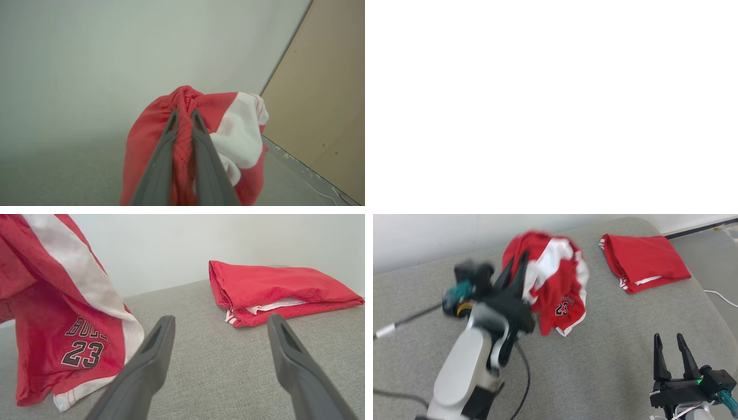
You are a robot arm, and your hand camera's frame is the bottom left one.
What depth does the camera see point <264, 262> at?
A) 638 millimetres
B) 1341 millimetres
A) 638 millimetres
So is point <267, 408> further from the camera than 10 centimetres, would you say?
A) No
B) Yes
B) Yes
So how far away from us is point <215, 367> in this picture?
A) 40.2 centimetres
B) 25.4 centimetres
B) 25.4 centimetres
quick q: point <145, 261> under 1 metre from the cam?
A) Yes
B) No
A) Yes
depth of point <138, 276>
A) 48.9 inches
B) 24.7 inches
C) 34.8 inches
B) 24.7 inches
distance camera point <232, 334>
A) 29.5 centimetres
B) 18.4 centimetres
A) 29.5 centimetres
